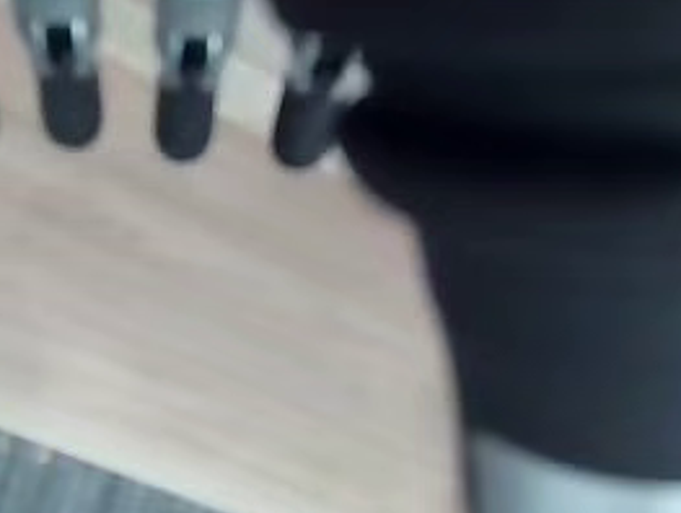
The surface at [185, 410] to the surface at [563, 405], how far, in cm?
around 58.5 centimeters

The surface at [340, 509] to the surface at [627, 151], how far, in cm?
around 65.7 centimeters

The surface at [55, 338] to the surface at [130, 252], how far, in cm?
around 10.0 centimeters

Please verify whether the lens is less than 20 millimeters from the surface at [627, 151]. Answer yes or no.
no

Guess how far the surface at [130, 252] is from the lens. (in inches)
around 24.9 inches

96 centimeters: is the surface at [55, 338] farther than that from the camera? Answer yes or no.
no

